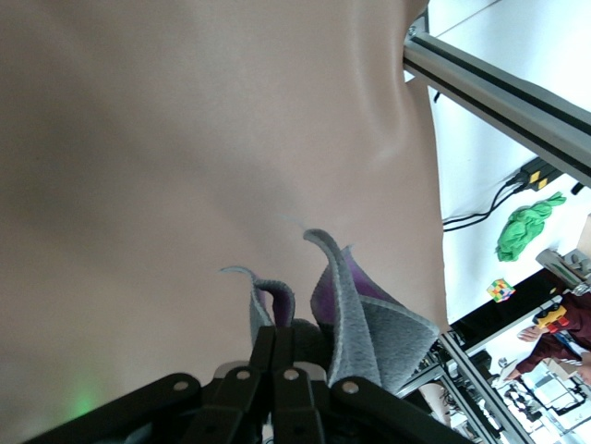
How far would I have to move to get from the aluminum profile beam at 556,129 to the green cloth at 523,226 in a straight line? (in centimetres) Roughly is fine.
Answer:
A straight line from the aluminum profile beam at 556,129 to the green cloth at 523,226 would be 80 cm long.
